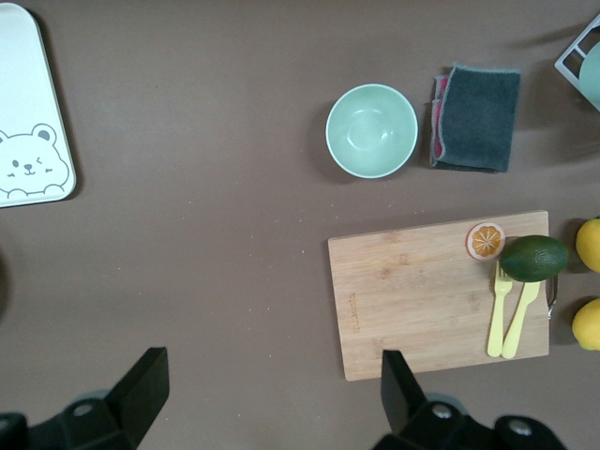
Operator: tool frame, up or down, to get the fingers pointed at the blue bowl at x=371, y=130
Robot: up
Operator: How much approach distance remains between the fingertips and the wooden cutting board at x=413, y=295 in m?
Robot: 0.382
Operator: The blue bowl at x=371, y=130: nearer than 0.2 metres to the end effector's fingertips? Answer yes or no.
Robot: No.
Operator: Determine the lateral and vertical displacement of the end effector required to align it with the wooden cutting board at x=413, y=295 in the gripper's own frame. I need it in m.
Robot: 0.185 right; 0.091 down
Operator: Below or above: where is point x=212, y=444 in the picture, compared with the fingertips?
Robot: Below.
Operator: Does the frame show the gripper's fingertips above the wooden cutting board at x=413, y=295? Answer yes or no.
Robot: No.
